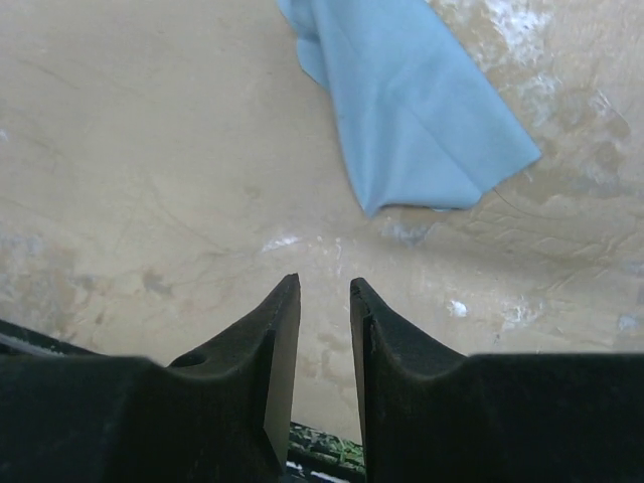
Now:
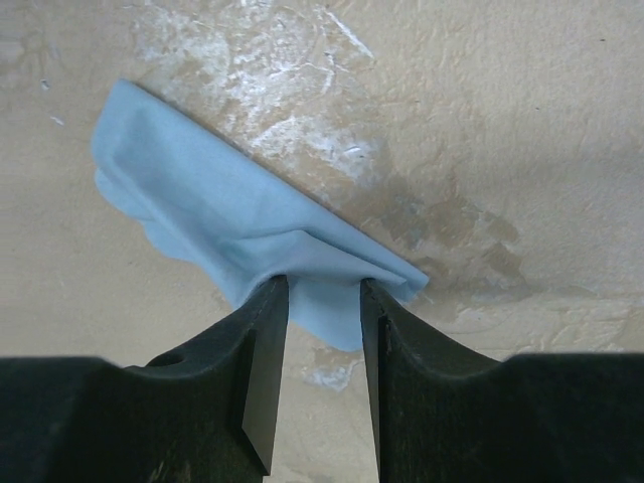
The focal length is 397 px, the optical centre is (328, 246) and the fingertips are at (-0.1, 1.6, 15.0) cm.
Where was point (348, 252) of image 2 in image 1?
[480, 108]
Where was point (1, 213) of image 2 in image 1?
out of view
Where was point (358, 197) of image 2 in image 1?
[507, 64]
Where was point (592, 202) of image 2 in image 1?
out of view
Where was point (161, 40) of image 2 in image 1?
out of view
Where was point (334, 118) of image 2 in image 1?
out of view
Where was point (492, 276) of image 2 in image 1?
[592, 168]
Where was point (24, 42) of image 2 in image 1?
out of view
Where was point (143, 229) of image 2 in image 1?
[296, 43]
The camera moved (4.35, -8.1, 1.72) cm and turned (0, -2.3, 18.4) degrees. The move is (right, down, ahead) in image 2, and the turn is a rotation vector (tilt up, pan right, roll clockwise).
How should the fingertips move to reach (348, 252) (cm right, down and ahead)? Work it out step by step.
Same point in image 1: (480, 108)
Lens distortion: small
Corrected for the turn = (480, 108) rotated by (0, 2.3, -18.4) degrees = (446, 62)
Disparity in y = 62 − 252 = -190 px
Pixels from centre = 62 − 246 = -184 px
Depth = (focal length × move down − pixels from centre × move ahead) / disparity = (397 × (-8.1) − (-184) × 1.72) / (-190) = (-3215.7 − (-316.48)) / (-190) = -2899.22 / (-190) = 15.3 cm
Right of the camera = (x − centre x) × depth / focal length = (348 − 328) × 15.3 / 397 = 0.8 cm
Down from the camera = (y − centre y) × depth / focal length = (252 − 246) × 15.3 / 397 = 0.2 cm
Offset = (right, down, depth) − fingertips = (0.8, 0.2, 15.3) − (-0.1, 1.6, 15.0) = (0.9, -1.4, 0.3) cm
Between the fingers? maybe
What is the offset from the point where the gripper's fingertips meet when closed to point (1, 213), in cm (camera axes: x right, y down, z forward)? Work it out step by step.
Same point in image 1: out of view, so can't triangulate
Depth ≈ 18.3 cm
Right of the camera ≈ -15.3 cm
Down from the camera ≈ -1.5 cm
Offset = (right, down, depth) − fingertips = (-15.3, -1.5, 18.3) − (-0.1, 1.6, 15.0) = (-15.2, -3.1, 3.3) cm
Between the fingers? no
